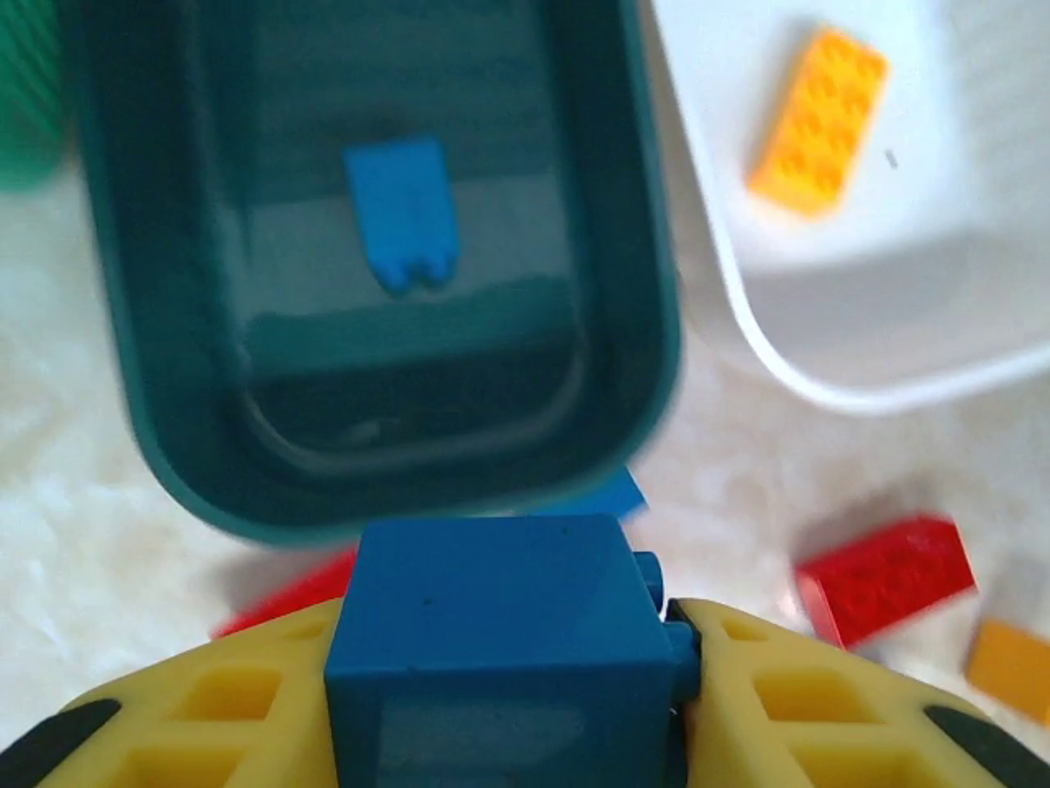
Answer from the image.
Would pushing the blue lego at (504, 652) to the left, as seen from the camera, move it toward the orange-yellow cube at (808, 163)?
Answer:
no
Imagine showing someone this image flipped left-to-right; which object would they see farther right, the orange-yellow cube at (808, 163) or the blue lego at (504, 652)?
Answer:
the blue lego
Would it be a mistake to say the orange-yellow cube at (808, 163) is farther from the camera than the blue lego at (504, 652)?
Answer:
no
